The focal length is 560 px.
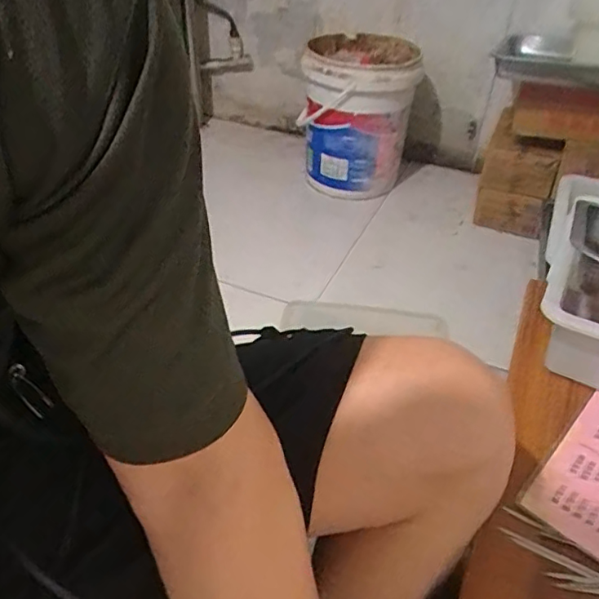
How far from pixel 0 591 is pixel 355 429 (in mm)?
241

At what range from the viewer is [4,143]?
0.602ft

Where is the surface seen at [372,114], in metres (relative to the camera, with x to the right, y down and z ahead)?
(0.172, -0.435, 1.327)

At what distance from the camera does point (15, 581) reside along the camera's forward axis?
0.35 meters

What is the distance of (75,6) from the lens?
182mm

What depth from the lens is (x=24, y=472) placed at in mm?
363

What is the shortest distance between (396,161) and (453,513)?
3.694 ft

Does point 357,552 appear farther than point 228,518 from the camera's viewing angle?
Yes

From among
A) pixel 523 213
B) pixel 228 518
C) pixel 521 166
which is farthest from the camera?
pixel 523 213

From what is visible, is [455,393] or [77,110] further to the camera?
[455,393]

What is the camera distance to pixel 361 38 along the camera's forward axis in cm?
140.4

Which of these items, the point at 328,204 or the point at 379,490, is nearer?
the point at 379,490

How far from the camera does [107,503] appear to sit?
0.37 metres

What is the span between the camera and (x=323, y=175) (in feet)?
4.82

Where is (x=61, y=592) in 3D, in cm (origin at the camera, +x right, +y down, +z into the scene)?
(-12.0, 14.8, 28.4)

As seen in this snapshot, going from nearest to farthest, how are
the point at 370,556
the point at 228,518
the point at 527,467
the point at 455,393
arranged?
the point at 228,518 → the point at 455,393 → the point at 370,556 → the point at 527,467

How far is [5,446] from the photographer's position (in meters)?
0.36

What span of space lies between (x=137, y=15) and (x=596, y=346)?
526 millimetres

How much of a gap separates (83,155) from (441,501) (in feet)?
1.03

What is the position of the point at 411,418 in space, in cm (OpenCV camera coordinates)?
(7.1, 7.5, 35.5)

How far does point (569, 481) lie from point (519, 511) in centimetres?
6.1

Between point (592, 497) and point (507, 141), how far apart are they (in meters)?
1.01

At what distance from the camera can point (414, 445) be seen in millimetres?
360
